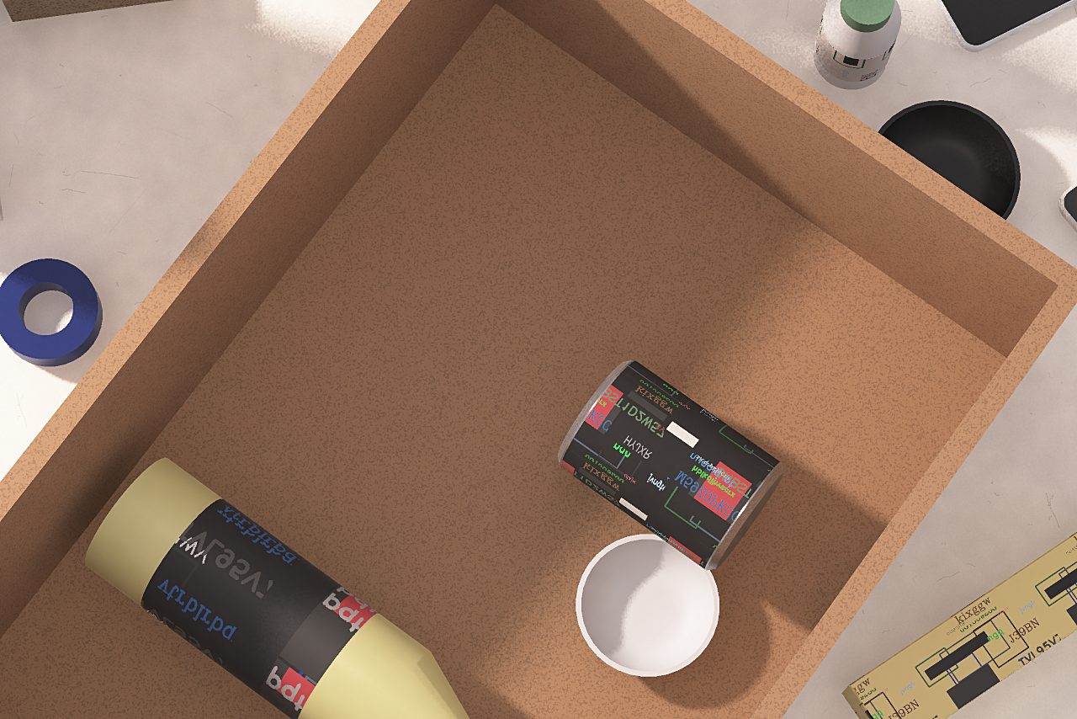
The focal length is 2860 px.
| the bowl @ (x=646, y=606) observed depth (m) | 1.64 |
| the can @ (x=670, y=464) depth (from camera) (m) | 1.59 |
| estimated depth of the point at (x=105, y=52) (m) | 1.73 |
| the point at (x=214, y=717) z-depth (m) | 1.63 |
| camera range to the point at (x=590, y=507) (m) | 1.66 |
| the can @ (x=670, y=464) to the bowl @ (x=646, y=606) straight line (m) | 0.10 |
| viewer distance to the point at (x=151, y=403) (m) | 1.61 |
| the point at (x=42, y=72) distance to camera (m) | 1.73 |
